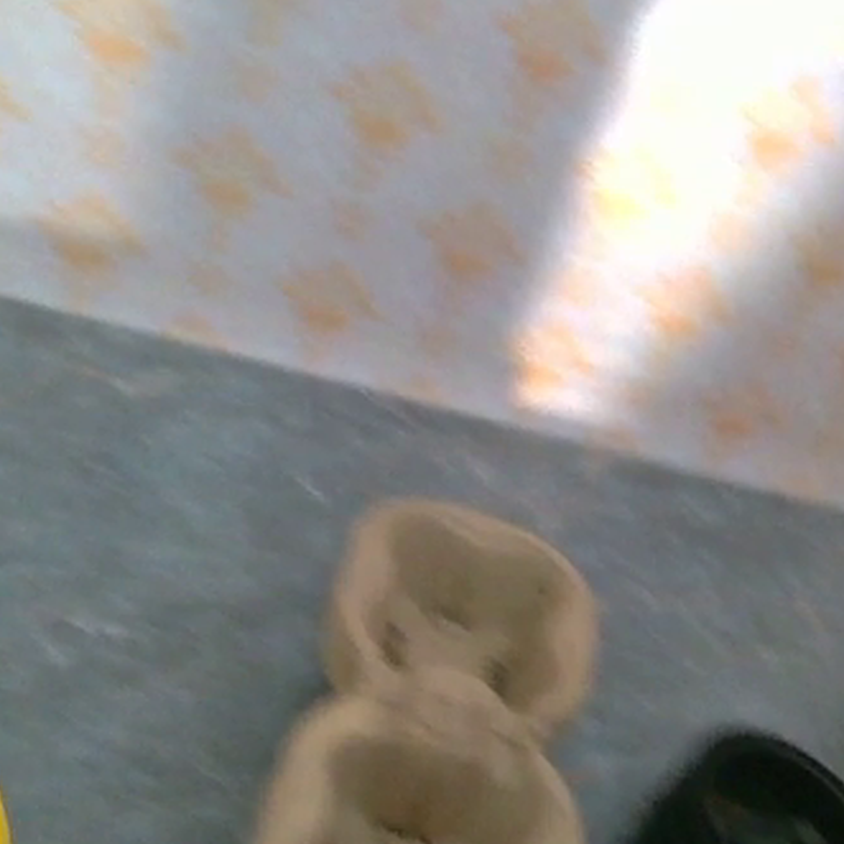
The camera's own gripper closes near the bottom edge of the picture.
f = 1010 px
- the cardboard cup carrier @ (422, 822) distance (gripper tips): 29.0cm.
